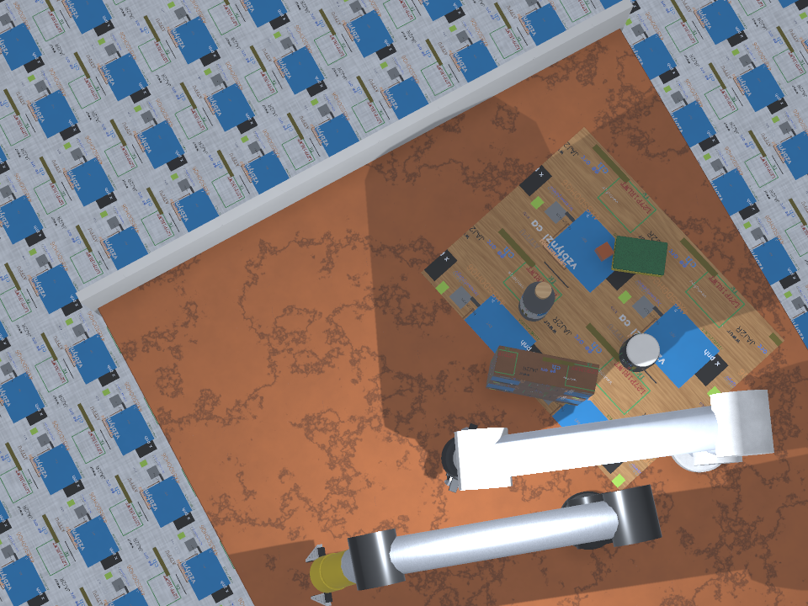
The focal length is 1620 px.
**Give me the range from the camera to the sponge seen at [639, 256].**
320 cm.

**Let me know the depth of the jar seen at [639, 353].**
310 cm.

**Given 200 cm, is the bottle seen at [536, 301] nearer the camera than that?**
No.

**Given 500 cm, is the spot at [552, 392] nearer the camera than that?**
Yes.

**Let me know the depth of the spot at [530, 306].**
307 cm.

